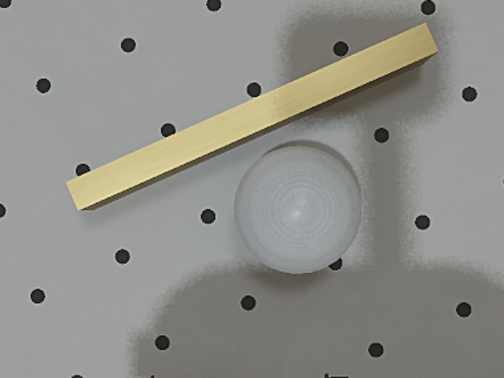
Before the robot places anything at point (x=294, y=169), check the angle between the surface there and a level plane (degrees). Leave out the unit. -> 37
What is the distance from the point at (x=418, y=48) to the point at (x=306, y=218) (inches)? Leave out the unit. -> 3
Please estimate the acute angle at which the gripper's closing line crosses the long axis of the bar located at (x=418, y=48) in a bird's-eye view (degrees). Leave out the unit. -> 23
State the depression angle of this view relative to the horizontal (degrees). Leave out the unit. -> 88
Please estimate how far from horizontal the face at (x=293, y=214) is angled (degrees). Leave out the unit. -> 9
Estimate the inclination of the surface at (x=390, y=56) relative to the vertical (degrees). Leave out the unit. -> 90
